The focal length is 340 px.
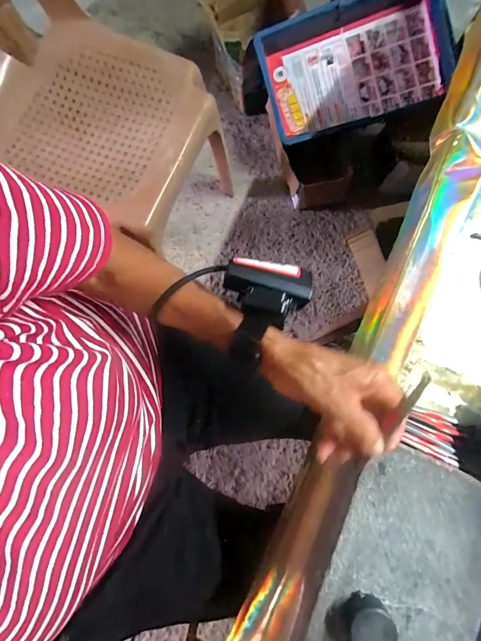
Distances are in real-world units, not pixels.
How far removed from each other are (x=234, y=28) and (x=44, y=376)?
1143 millimetres

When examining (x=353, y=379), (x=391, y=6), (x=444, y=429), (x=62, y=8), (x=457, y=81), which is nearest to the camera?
(x=353, y=379)

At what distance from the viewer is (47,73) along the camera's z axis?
0.608m

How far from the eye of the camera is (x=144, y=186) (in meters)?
0.557

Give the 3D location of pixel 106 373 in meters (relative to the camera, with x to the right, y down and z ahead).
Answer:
(-0.102, 0.039, 0.261)

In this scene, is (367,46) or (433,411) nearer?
(433,411)

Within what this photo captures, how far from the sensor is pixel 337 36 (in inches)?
31.44

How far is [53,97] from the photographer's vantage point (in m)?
0.613

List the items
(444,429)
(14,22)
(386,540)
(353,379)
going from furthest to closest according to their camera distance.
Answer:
(14,22), (444,429), (386,540), (353,379)

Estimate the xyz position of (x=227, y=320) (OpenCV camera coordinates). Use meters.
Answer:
(-0.010, -0.001, 0.265)

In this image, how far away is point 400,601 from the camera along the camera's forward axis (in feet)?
0.975

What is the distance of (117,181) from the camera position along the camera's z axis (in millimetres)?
572

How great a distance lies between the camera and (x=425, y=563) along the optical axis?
300 mm

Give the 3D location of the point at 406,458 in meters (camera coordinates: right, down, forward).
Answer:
(0.152, 0.126, 0.311)

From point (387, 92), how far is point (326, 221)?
0.336m

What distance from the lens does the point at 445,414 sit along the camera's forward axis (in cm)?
37.0

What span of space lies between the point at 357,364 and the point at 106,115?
63.9 centimetres

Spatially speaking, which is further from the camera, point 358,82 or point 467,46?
point 358,82

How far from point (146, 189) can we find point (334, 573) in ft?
1.831

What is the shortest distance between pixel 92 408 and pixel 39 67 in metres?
0.681

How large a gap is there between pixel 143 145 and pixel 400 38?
686 millimetres

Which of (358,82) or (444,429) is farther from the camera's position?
(358,82)

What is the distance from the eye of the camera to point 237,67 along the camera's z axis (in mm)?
885
